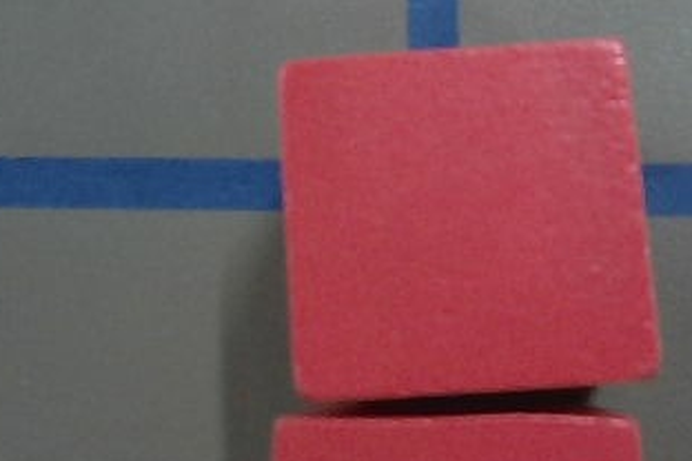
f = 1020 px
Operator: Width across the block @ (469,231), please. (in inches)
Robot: The block @ (469,231) has a width of 2.0 inches.
